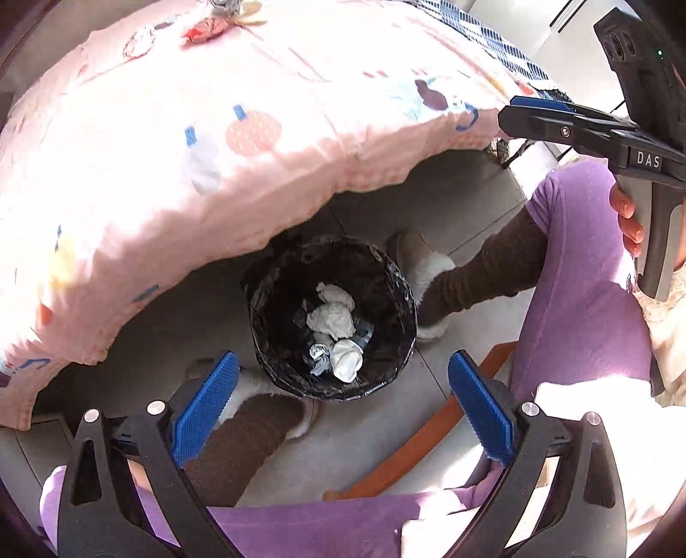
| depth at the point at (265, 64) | 19.9 cm. |
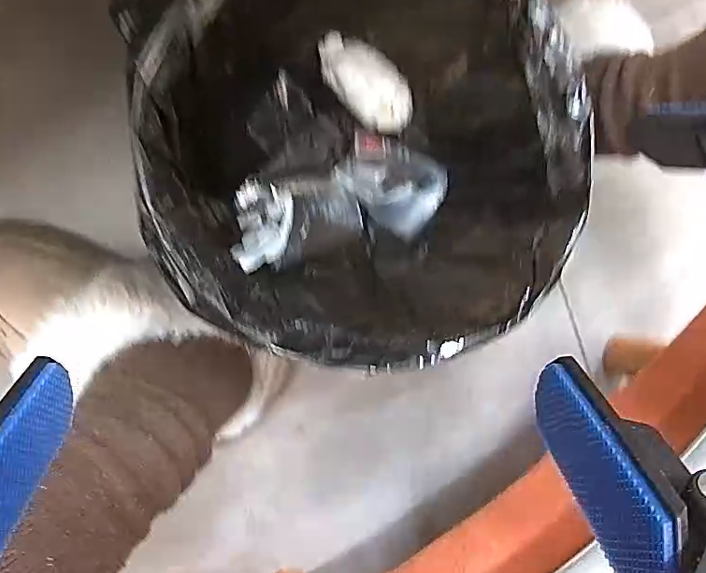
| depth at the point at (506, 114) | 33.8 cm. |
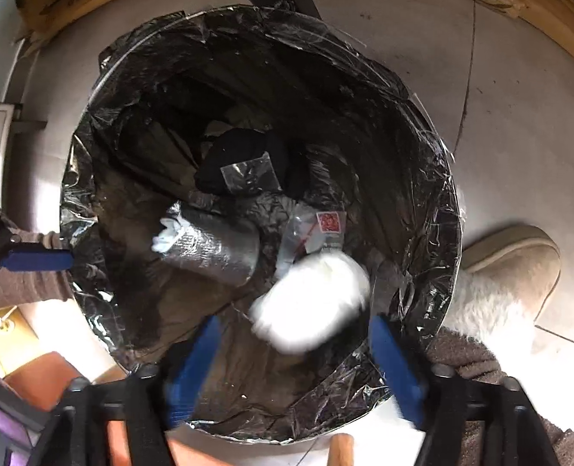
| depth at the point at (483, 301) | 16.8 cm. |
